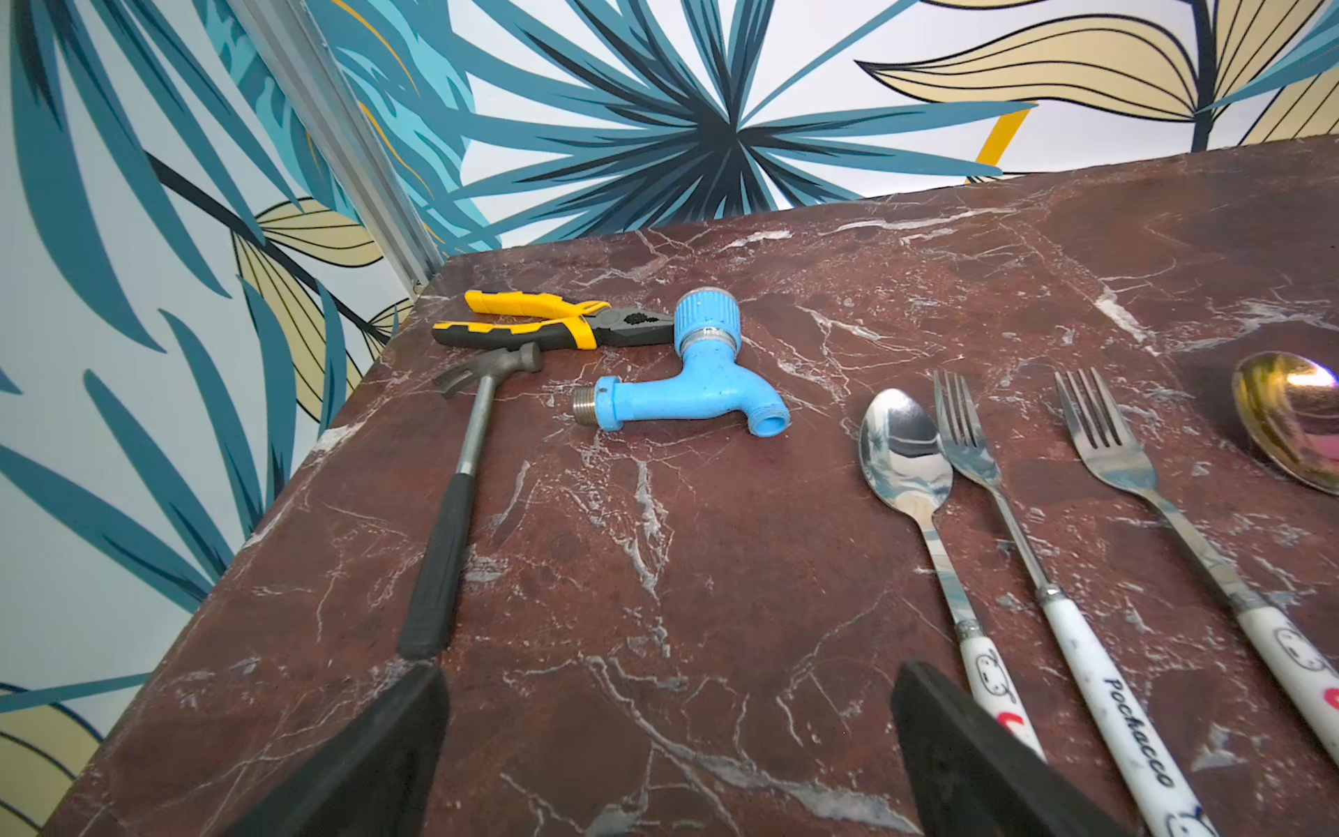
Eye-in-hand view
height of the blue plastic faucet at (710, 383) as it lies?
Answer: 3.7 centimeters
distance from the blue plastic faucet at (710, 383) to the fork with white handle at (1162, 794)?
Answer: 19.1 centimeters
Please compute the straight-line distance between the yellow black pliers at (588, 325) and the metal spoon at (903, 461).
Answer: 19.3 centimeters
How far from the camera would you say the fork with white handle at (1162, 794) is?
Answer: 12.5 centimeters
